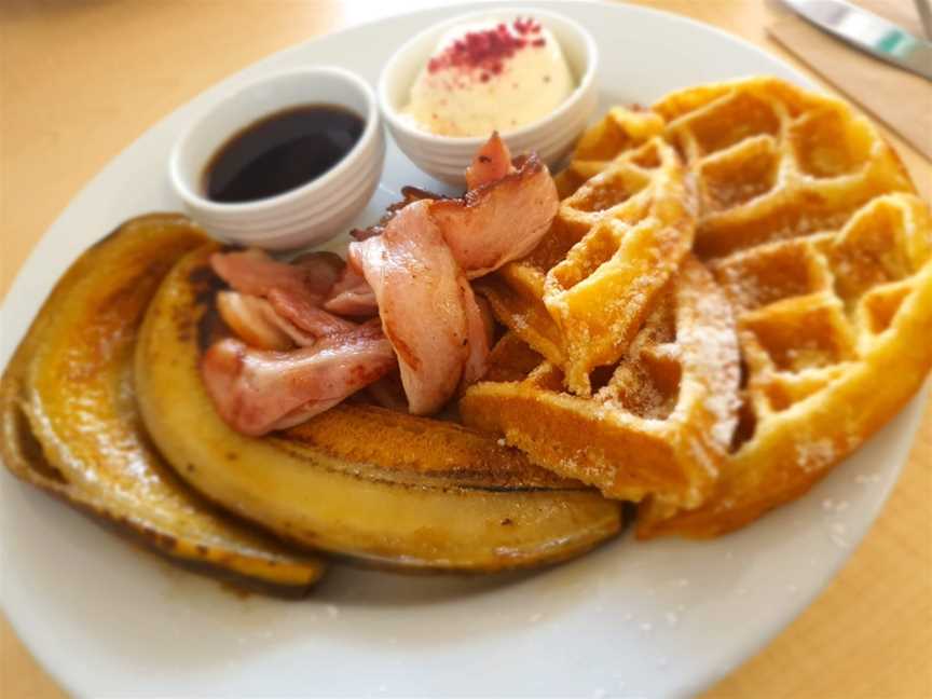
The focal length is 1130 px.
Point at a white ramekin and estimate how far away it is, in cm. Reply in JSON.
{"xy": [518, 139], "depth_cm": 38.6}
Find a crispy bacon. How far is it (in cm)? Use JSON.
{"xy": [383, 286], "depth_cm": 33.6}
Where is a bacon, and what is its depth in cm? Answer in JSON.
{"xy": [419, 304], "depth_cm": 33.6}
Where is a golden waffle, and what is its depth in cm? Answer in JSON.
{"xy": [628, 402], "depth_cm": 31.7}
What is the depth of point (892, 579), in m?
0.326
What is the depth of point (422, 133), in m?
0.397
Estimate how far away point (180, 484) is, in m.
0.339
